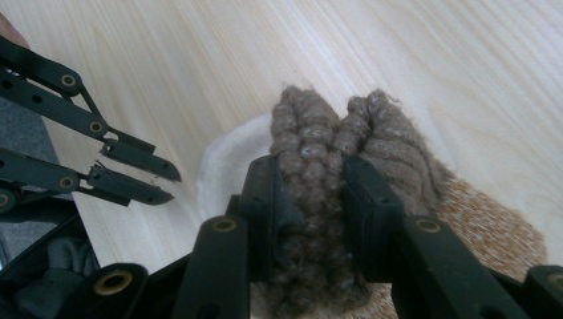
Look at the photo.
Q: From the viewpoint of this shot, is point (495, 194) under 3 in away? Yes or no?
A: No
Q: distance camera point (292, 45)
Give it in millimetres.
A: 202 mm
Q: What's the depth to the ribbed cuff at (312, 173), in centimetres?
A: 9.8 cm
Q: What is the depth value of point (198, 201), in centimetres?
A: 19.6 cm
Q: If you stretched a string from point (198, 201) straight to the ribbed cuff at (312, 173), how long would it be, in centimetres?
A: 12.0 cm
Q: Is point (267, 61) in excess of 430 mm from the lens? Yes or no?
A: No
